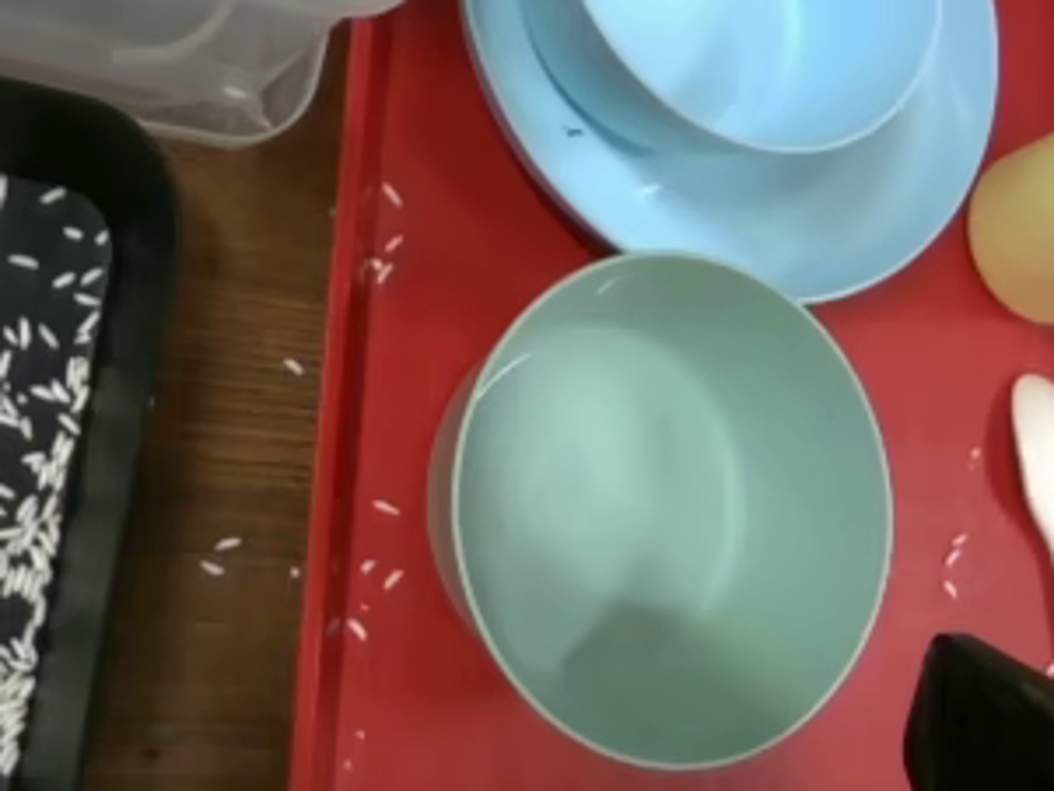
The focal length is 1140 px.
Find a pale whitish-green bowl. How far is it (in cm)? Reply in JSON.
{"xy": [663, 491], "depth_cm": 31.3}
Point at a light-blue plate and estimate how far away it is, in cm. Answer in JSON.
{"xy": [828, 218], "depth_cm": 34.0}
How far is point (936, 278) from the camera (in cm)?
35.8
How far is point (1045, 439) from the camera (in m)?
0.35
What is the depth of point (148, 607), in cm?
27.0
